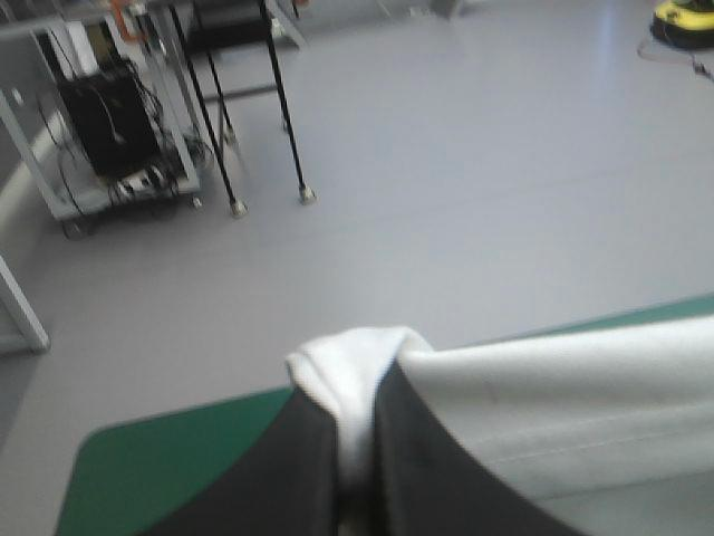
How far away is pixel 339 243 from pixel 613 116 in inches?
63.58

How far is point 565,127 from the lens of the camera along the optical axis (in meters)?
2.805

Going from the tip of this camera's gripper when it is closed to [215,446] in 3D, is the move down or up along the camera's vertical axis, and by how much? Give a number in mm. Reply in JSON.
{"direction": "down", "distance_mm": 236}

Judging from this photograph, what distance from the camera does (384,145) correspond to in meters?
2.975

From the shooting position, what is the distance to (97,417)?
5.805 ft

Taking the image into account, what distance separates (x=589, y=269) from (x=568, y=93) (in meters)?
1.607

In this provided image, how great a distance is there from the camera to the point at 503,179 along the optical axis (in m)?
2.491

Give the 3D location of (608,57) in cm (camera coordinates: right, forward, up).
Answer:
(160.4, 349.3, 114.8)

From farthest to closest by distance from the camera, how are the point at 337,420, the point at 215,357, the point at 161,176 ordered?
the point at 161,176 > the point at 215,357 > the point at 337,420

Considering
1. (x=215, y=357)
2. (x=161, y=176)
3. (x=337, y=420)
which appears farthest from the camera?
(x=161, y=176)

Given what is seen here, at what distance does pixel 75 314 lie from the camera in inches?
87.91

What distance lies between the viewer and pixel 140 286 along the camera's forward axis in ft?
7.622

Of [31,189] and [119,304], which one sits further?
[31,189]

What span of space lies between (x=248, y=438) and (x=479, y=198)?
1.854 metres

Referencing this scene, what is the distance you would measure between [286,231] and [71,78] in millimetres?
1241

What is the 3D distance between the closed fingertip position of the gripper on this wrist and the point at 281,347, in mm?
1790

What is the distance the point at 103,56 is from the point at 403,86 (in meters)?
1.813

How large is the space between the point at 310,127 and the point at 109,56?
115.6 cm

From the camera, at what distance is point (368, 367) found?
0.339 feet

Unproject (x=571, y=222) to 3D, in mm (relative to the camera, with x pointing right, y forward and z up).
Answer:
(843, 2132, 68)

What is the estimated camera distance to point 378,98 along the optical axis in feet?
11.599

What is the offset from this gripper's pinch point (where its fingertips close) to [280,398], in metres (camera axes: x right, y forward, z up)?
(-0.102, 0.652, -0.189)

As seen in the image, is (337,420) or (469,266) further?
(469,266)

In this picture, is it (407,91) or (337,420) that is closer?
(337,420)

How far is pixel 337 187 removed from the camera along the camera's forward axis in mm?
2694

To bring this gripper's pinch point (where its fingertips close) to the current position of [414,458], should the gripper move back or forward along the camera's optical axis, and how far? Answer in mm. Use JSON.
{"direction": "back", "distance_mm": 45}

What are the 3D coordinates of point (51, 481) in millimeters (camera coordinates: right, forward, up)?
(-866, 1606, -696)
